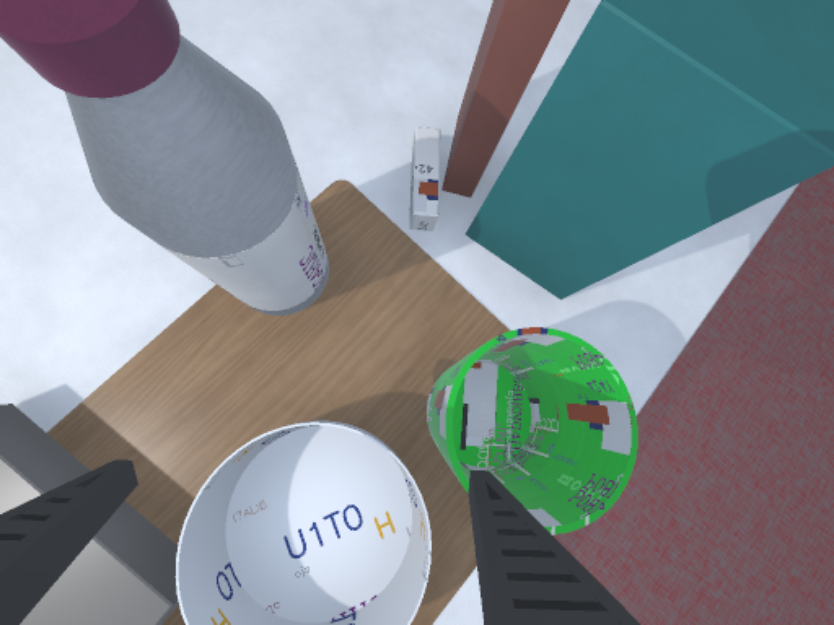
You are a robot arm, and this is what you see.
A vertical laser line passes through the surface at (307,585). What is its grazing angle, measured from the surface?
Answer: 90 degrees.
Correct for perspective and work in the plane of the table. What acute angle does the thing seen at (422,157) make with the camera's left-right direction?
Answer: 88 degrees.
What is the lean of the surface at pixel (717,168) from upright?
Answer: 0 degrees.
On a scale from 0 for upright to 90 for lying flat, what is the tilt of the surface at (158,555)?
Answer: 0 degrees.
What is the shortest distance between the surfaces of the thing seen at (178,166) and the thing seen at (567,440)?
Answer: 0.08m.
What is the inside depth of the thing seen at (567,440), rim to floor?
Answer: 0.08m.
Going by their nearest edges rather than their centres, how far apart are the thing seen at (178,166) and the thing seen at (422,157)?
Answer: 0.05m.
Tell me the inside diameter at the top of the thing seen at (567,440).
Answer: 0.07m.
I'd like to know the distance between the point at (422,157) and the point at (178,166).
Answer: 0.17m.
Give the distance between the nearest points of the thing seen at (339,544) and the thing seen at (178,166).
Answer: 0.06m.
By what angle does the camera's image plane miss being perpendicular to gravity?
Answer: 13 degrees.
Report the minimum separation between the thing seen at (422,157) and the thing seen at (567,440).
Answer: 0.09m.
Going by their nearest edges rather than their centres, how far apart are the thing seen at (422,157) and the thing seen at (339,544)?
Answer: 0.12m.
